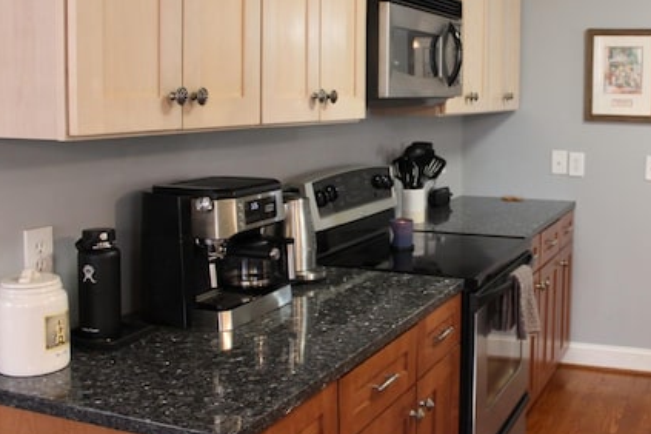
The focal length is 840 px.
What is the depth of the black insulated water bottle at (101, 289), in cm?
179.7
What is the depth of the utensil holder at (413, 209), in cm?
360.2
